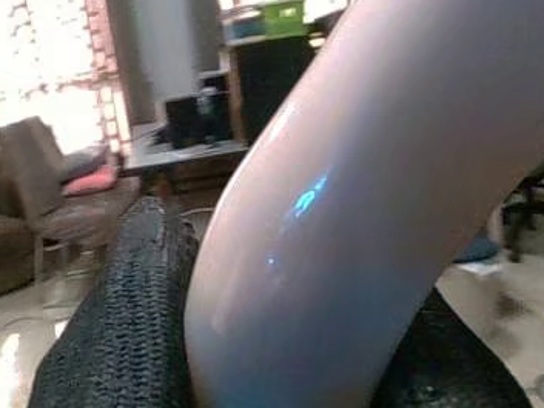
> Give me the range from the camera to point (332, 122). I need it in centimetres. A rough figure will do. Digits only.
6
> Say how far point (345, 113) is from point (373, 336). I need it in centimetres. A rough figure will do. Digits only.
2
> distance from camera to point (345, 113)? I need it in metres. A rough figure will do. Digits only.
0.06
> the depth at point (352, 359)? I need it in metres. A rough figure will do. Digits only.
0.06
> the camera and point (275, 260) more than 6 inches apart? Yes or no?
No
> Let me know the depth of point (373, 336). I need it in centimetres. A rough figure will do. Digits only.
6
